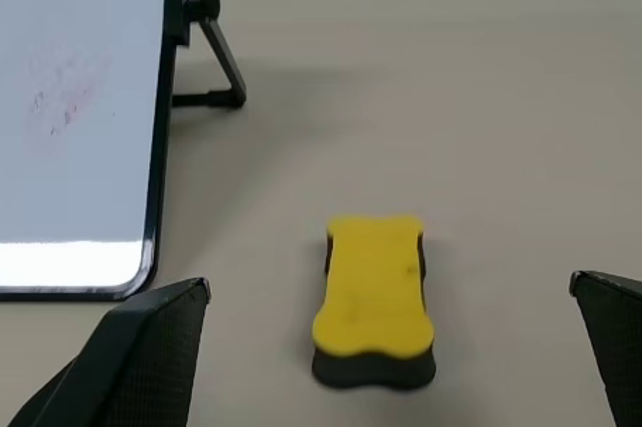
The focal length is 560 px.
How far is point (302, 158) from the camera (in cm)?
30.5
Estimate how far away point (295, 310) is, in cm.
22.2
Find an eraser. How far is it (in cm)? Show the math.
Location: (374, 298)
Edges: (322, 302), (425, 302)
Size in the image = 425 − 322 = 103 px
Real size ≈ 3.7 cm
Distance = focal length × real size ÷ size in the image = 560 × 3.7 ÷ 103 = 20.1 cm
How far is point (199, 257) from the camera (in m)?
0.248
